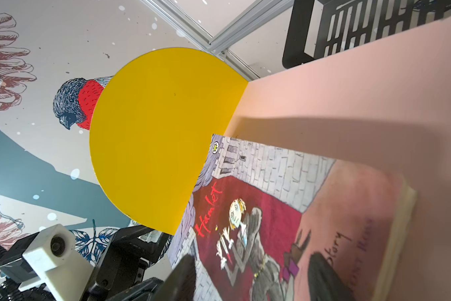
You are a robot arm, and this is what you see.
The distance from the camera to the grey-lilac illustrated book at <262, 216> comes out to 14.5cm.
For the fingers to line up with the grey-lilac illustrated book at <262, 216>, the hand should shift 0.8cm right.
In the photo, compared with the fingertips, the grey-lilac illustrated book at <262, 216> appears higher.
